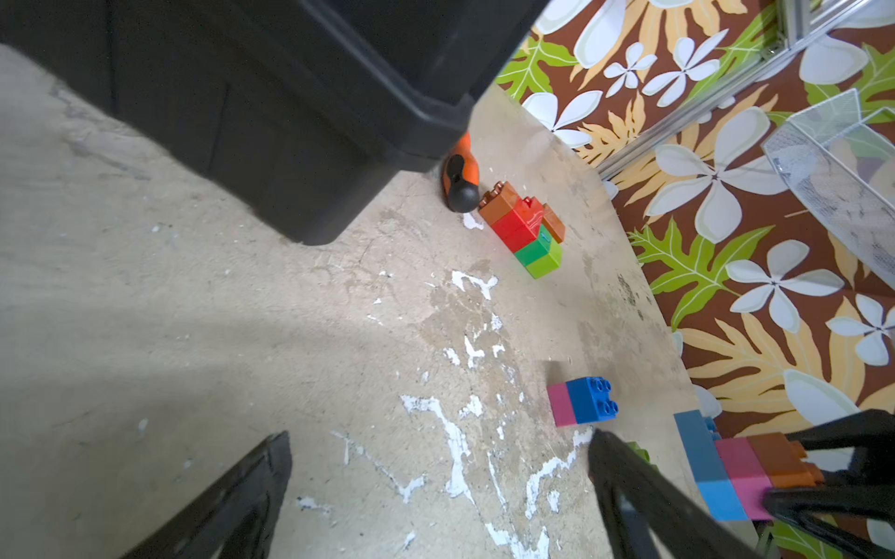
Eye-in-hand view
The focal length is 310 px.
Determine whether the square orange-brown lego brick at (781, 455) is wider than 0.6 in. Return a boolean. true
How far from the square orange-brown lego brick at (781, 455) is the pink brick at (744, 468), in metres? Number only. 0.022
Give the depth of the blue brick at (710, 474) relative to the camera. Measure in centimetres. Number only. 21.1
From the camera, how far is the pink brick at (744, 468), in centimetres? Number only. 20.3
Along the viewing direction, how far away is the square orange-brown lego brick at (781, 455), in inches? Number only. 7.8
